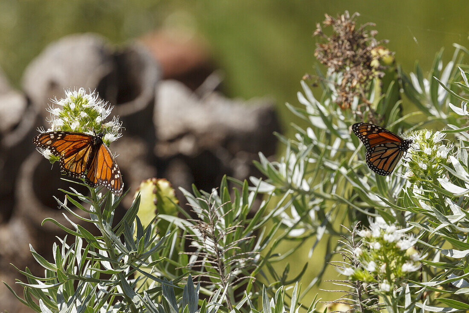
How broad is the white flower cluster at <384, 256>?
About 58mm, judging by the image.

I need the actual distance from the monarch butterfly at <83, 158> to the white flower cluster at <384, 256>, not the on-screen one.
Looks like 239mm.

